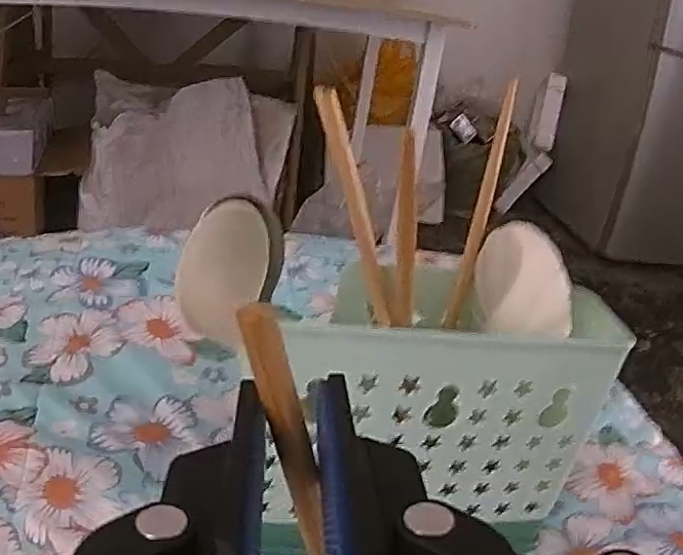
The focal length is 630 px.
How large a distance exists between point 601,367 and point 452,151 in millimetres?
1798

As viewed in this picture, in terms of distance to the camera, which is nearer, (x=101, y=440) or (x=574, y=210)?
(x=101, y=440)

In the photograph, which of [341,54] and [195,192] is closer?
[195,192]

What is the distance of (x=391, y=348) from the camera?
0.254 metres

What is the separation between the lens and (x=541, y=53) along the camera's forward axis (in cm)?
221.5

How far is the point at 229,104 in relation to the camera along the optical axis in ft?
4.902

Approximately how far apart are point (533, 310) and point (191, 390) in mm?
216

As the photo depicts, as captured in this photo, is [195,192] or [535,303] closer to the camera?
[535,303]

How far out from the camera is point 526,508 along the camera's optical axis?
320 mm

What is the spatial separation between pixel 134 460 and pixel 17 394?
89 millimetres

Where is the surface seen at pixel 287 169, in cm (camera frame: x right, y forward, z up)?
(-14.2, 164.8, 28.6)

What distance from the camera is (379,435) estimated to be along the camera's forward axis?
27.6 cm

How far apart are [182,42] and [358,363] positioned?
1883 mm

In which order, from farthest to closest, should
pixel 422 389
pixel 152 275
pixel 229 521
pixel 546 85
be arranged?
pixel 546 85
pixel 152 275
pixel 422 389
pixel 229 521

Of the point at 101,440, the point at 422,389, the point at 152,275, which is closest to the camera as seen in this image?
the point at 422,389

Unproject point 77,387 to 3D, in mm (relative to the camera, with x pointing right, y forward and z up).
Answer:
(-158, 355, -68)

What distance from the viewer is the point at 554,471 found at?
0.306 metres

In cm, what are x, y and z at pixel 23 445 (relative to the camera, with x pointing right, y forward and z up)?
(-16.9, 30.0, -9.3)

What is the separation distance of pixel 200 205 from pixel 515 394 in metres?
1.318

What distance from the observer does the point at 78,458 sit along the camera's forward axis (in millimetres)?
301

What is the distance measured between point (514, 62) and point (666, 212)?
78.8cm

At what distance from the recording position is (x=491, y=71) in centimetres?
221.4

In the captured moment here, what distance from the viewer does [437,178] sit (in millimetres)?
1866
